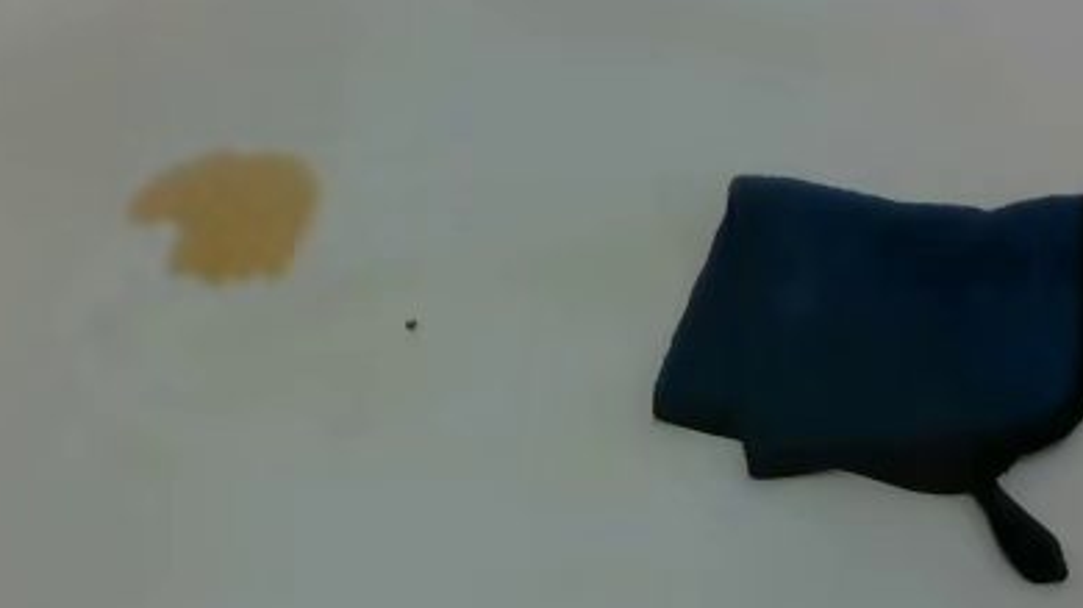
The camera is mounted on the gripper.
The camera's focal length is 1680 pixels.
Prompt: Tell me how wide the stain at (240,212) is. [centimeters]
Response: 6.8 centimeters.

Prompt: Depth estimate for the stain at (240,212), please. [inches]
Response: 24.5 inches.

